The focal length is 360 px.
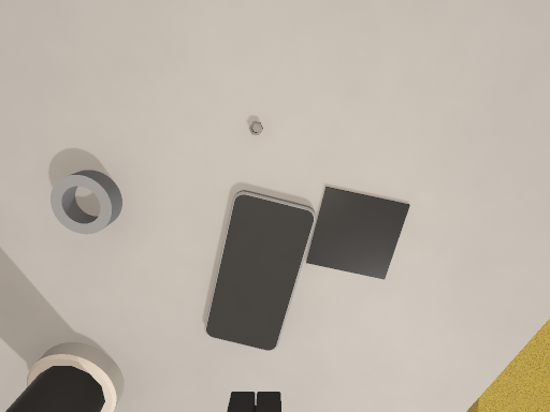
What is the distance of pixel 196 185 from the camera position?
0.300 metres

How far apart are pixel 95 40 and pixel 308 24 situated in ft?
0.528

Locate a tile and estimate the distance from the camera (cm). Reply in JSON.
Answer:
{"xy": [357, 233], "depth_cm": 30.3}

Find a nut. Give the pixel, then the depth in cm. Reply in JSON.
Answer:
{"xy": [252, 131], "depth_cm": 28.0}

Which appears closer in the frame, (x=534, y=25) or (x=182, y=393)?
(x=534, y=25)

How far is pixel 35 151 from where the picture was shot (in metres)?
0.299

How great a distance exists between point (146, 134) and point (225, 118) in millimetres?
66

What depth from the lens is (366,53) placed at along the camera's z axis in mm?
263

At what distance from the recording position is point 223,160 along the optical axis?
11.52 inches

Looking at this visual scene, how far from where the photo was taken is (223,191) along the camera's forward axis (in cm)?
30.1

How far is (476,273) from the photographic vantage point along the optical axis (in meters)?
0.311

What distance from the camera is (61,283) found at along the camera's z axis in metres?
0.336

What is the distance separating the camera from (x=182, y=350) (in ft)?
1.155

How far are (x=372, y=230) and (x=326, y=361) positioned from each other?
14.2cm

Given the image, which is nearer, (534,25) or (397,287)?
(534,25)

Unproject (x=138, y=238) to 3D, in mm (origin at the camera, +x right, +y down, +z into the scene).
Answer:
(-122, 29, 318)

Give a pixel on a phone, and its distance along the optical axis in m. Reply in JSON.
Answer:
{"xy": [258, 269], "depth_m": 0.312}

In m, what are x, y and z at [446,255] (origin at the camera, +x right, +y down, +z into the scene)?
(0.147, 0.043, 0.308)

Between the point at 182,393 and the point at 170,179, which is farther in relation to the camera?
the point at 182,393

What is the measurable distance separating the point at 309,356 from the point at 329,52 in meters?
0.273
